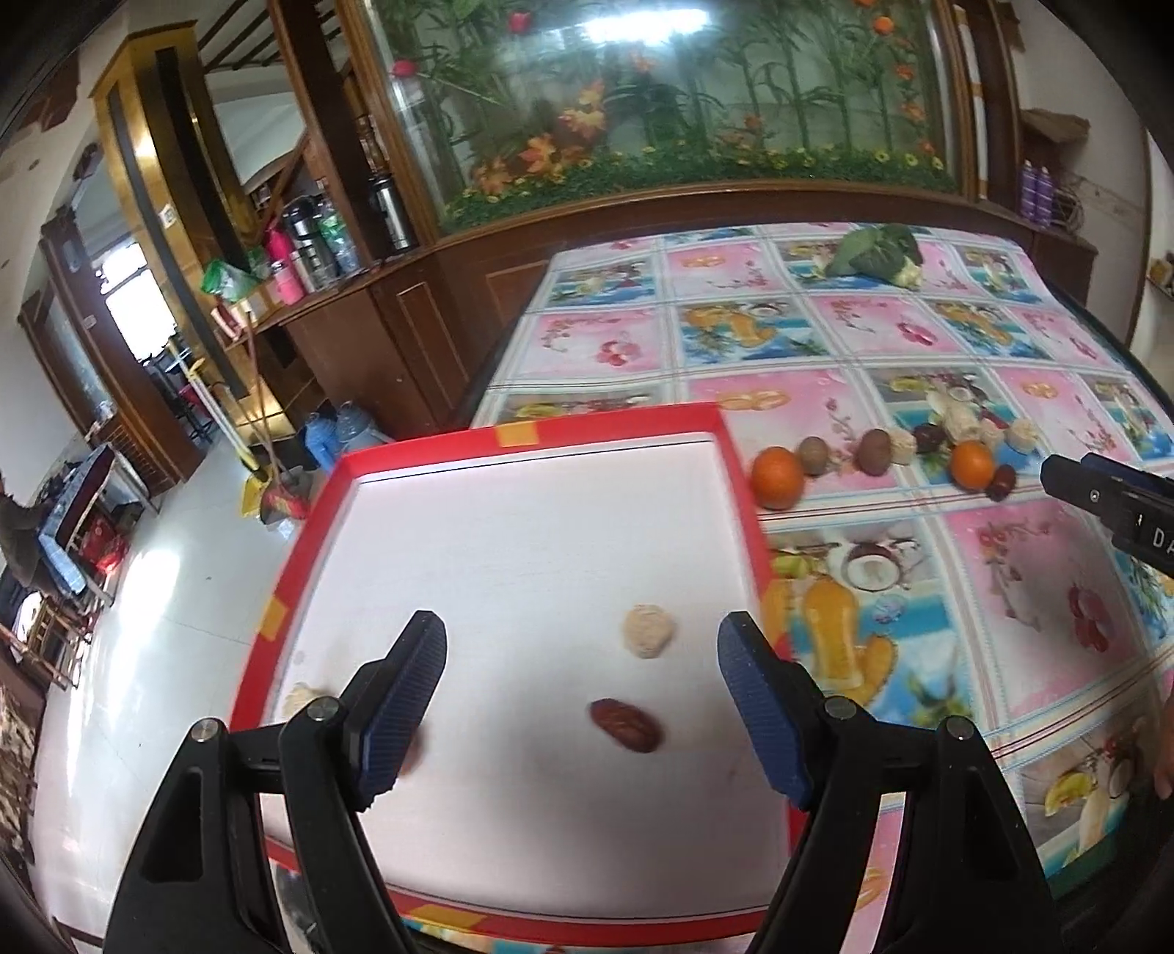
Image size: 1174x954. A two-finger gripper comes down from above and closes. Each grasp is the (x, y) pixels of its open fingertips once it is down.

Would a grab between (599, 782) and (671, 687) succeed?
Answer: Yes

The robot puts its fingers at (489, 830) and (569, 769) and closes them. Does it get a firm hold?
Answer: No

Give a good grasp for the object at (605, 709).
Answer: [[594, 760], [655, 691]]

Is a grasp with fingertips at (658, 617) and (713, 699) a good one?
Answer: No

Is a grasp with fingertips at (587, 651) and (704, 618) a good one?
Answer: Yes

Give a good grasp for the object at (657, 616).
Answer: [[599, 644], [693, 630]]

